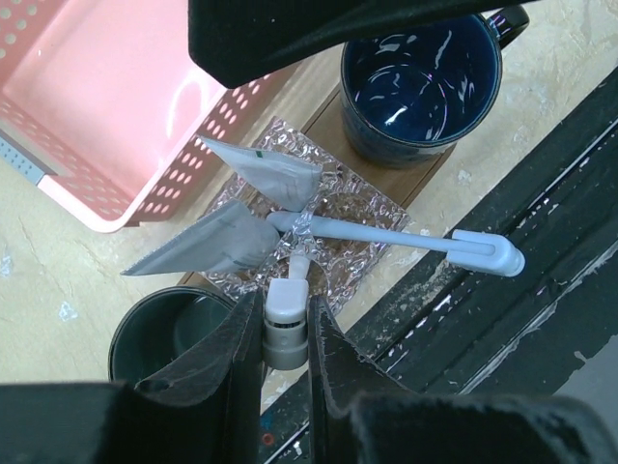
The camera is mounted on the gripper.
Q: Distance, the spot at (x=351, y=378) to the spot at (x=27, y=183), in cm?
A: 39.3 cm
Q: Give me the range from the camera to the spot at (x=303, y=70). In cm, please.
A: 35.0 cm
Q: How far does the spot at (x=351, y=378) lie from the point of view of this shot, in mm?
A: 76 mm
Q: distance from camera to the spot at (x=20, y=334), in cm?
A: 36.3 cm
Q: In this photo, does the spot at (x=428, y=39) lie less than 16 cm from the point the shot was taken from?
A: no
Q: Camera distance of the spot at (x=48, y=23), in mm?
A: 361 mm
